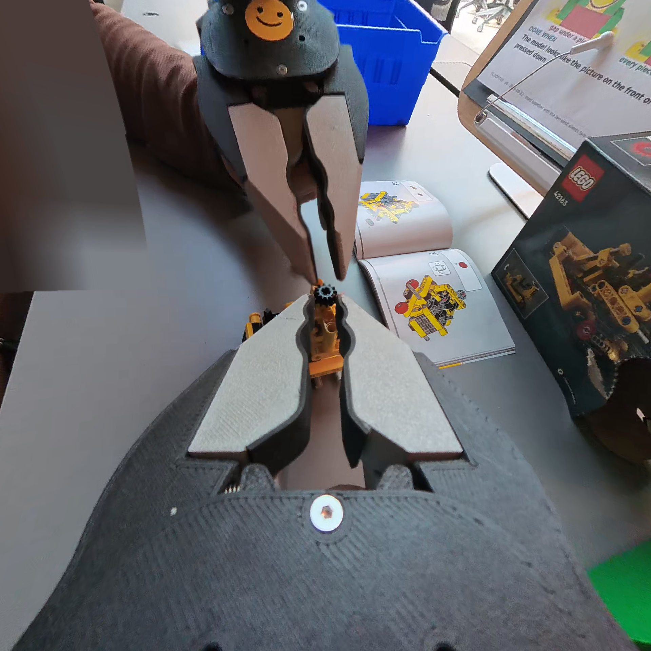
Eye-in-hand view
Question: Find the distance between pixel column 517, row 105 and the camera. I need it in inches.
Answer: 10.5 inches

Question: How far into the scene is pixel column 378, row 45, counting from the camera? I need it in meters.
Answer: 0.323 meters

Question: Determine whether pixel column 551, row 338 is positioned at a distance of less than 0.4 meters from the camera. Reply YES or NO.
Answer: YES

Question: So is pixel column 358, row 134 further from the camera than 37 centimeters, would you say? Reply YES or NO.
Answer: NO

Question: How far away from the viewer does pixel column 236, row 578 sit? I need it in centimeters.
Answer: 4.2 centimeters

